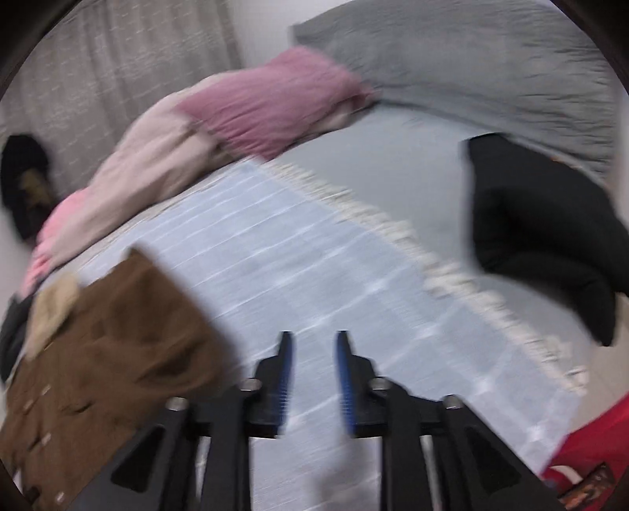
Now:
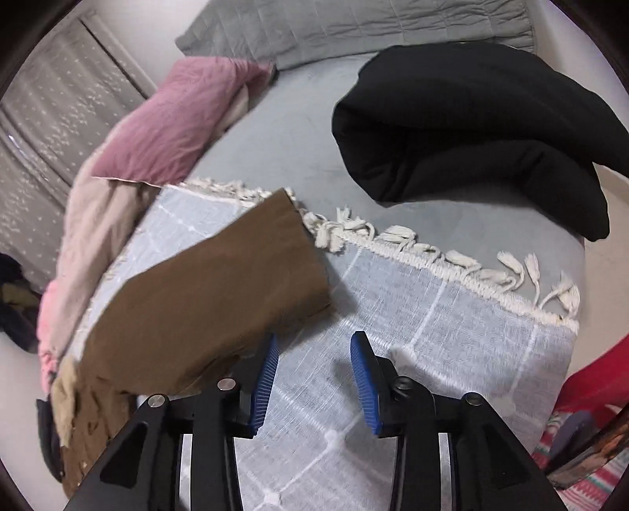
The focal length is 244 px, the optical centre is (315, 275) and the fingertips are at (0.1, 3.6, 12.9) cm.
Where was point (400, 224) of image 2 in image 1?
[495, 290]
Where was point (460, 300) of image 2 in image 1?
[520, 358]
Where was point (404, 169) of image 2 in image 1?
[506, 250]
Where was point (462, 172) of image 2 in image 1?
[542, 270]
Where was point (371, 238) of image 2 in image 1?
[472, 294]
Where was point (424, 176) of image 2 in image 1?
[519, 263]
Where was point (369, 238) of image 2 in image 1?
[471, 293]
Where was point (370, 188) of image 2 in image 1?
[482, 255]
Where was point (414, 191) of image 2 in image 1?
[506, 269]
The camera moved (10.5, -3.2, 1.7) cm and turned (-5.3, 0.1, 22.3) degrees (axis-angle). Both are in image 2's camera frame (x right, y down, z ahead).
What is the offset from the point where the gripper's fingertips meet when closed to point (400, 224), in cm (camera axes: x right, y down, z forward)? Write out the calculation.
Same point in image 1: (495, 290)
Lens distortion: too large to triangulate
Depth ~ 19.3 cm
Right of the camera ~ 7.1 cm
Down from the camera ~ -4.3 cm
From the fingertips = (right, down, depth) - fingertips = (7.1, -4.3, 19.3) - (0.1, 3.6, 12.9) = (7.0, -7.9, 6.4) cm
Would the fingertips close on that exact spot? no
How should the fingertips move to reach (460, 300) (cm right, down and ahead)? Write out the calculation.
Same point in image 1: (520, 358)
Lens distortion: too large to triangulate
Depth ~ 13.9 cm
Right of the camera ~ 9.5 cm
Down from the camera ~ 1.6 cm
From the fingertips = (right, down, depth) - fingertips = (9.5, 1.6, 13.9) - (0.1, 3.6, 12.9) = (9.4, -2.0, 1.0) cm
Would the fingertips close on that exact spot? no
